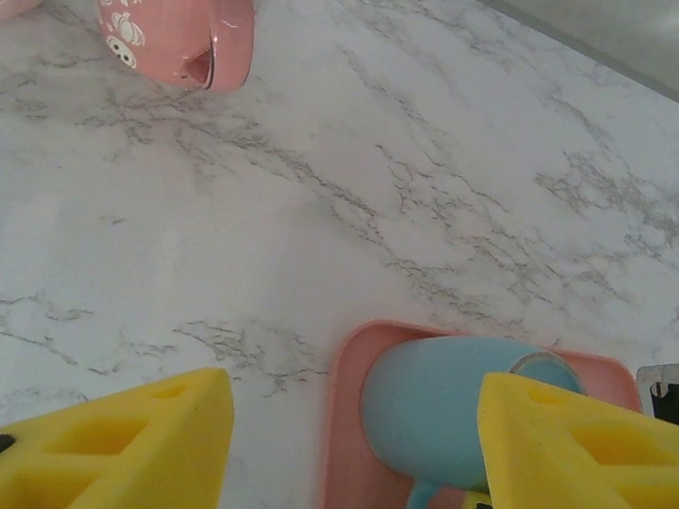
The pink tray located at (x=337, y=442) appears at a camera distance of 0.265 m.
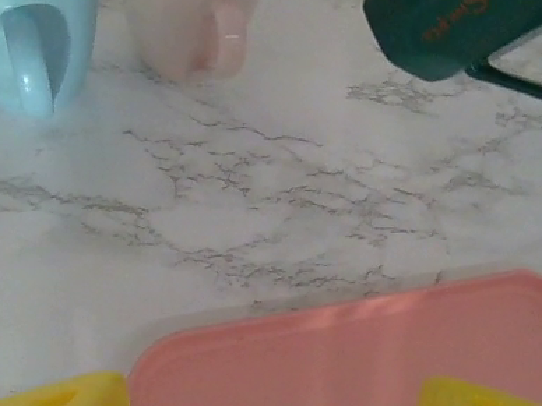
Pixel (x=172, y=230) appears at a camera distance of 0.303 m.
